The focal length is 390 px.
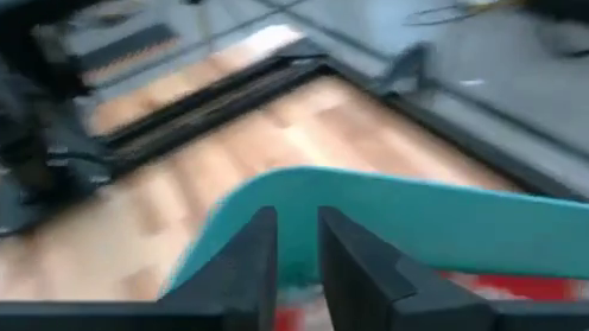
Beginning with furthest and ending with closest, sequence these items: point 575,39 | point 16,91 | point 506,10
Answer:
point 506,10
point 575,39
point 16,91

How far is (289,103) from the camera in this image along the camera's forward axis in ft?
1.71

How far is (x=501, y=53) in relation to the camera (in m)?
2.12

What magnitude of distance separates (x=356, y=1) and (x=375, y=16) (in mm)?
321

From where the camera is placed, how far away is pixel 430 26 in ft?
8.01

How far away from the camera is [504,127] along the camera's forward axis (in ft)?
5.62

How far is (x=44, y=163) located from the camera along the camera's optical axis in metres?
0.38

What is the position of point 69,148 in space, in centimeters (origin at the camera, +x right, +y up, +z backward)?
(-24.6, 1.8, -39.8)

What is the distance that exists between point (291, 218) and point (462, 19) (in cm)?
261.8

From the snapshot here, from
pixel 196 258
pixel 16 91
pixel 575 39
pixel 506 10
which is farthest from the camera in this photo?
pixel 506 10

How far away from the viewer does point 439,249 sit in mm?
237

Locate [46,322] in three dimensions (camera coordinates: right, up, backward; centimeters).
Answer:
(-2.3, -1.4, -3.3)

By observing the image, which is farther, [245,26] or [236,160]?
[245,26]

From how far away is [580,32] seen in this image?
2.13 meters

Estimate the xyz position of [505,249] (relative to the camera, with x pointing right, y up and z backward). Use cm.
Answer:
(11.4, -4.6, -22.0)

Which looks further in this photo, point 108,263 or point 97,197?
point 97,197

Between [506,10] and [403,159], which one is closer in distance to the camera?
[403,159]

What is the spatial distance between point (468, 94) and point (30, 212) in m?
1.93

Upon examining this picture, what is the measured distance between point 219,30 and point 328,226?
109.05 inches

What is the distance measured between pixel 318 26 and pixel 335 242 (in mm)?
2687

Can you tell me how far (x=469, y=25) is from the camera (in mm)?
2388

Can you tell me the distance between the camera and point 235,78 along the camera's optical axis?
553 mm

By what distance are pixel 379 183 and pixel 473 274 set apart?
8.3cm
